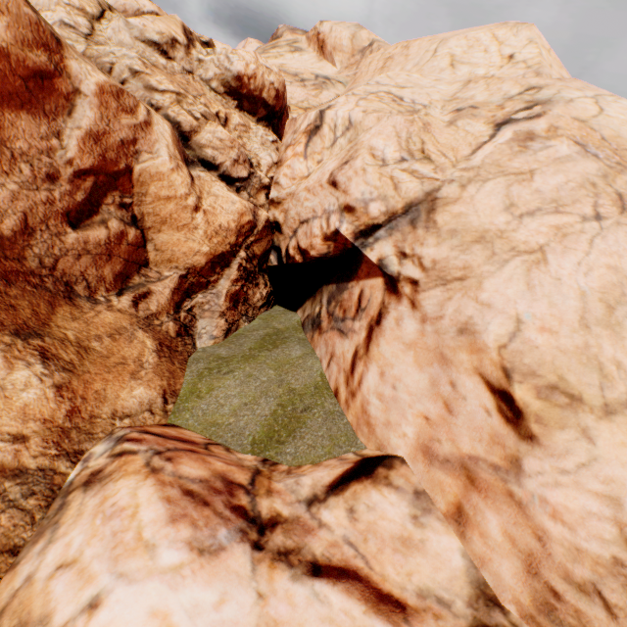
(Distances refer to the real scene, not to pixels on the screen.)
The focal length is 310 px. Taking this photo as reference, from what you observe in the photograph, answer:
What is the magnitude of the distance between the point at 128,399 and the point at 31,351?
2519mm

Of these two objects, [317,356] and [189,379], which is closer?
[189,379]

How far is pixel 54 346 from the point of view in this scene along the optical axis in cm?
662

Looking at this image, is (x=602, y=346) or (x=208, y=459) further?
(x=208, y=459)

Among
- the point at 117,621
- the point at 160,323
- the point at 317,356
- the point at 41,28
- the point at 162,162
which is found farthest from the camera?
the point at 317,356

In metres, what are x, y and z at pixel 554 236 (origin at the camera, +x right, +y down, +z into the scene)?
(5.01, -1.60, 6.50)

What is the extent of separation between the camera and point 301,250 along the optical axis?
456 inches

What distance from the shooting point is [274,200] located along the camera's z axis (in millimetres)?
12406

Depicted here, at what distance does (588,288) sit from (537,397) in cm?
242

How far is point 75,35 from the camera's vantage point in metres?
9.30

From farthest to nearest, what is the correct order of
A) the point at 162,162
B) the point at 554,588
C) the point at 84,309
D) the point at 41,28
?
the point at 162,162
the point at 84,309
the point at 41,28
the point at 554,588

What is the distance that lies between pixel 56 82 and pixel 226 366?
8.26 m

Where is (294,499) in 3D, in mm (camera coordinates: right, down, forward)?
(-392, 3812, 6438)

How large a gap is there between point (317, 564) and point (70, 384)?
6.02 meters

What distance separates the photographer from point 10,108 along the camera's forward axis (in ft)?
19.1

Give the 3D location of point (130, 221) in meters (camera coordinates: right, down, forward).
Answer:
(-5.06, -2.54, 8.68)

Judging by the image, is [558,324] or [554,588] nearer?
[554,588]

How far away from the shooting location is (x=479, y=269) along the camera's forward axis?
6.64m

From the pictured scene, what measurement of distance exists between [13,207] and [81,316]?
265 centimetres

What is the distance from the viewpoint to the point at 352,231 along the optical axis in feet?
30.6

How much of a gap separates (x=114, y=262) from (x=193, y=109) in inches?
231

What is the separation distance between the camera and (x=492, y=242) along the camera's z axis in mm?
6844

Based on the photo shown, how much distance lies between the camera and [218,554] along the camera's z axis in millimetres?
5121
